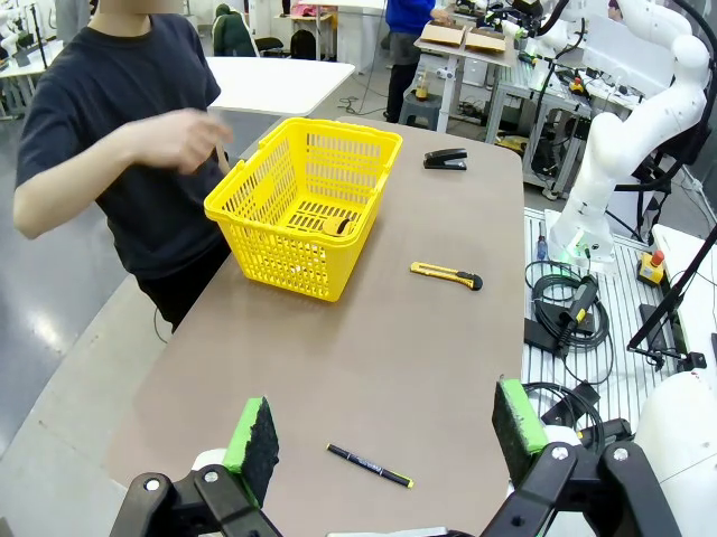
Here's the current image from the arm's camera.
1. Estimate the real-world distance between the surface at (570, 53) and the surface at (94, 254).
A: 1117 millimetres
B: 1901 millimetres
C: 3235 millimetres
C
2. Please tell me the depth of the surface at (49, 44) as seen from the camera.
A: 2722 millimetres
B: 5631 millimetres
A
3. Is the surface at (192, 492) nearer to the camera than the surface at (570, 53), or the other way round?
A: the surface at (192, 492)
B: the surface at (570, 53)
A
